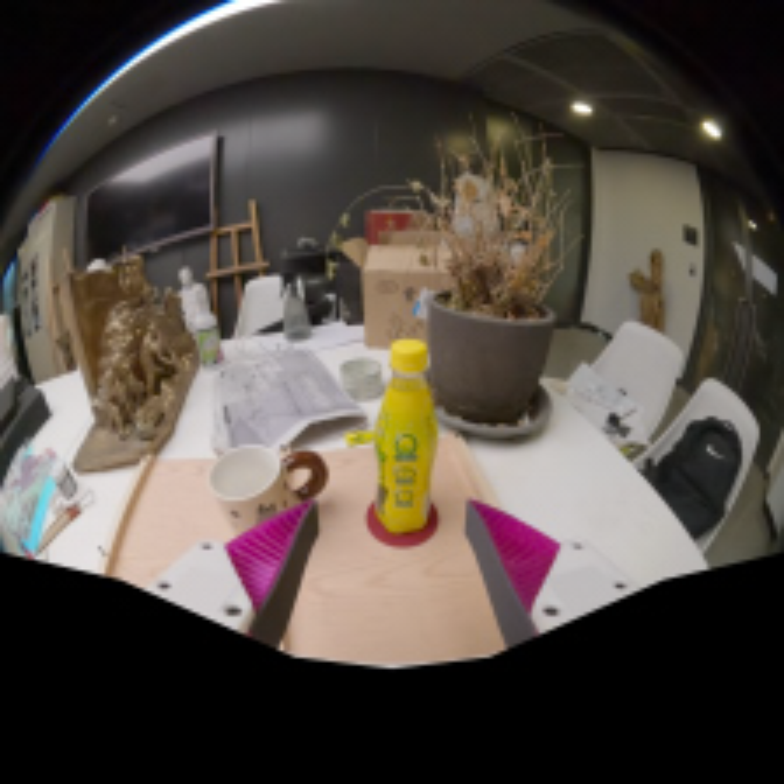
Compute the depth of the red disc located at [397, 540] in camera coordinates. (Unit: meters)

Depth: 0.332 m.

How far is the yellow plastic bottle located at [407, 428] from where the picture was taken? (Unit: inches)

Roughly 10.4 in from the viewpoint.

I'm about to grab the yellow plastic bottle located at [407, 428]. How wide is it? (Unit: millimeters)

Best guess: 54 mm.

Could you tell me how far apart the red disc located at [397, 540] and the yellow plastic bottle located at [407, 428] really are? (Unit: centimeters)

16.0 cm or so.

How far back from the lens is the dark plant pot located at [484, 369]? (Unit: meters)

Its depth is about 0.453 m.

